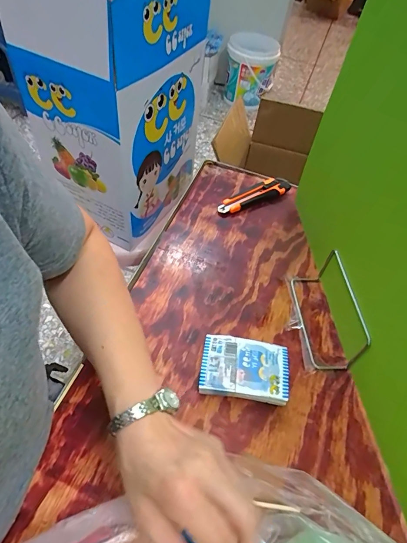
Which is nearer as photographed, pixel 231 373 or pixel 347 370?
pixel 231 373

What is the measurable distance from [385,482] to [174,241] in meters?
0.426

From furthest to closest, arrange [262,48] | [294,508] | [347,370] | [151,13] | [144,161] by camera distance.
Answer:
[262,48] > [144,161] > [151,13] > [347,370] > [294,508]

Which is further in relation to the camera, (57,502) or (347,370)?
(347,370)

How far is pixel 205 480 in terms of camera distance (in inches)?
9.54

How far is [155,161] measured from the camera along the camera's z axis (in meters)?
0.707

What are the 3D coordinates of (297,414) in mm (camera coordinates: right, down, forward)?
(115, 174, 421)

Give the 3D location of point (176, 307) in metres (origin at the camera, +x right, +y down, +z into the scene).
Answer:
(-0.038, 0.052, 0.496)

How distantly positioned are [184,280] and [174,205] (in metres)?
0.432

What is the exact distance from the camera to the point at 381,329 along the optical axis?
0.712 meters

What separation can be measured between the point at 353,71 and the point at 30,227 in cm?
47.4

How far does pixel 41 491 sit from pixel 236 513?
8.76 inches

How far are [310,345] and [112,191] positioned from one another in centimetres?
47.1

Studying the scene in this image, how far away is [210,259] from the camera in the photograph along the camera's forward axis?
56.4 cm

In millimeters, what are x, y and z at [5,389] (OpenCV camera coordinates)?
(-111, 66, 193)

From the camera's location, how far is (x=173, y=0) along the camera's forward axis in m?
0.554

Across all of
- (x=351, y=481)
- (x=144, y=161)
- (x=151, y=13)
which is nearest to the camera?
(x=351, y=481)

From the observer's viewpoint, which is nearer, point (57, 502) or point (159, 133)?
point (57, 502)

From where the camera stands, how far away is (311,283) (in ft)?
1.787

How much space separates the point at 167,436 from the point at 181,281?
0.290m

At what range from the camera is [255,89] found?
6.678 ft

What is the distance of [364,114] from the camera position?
1.804 feet

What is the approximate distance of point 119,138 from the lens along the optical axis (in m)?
0.588
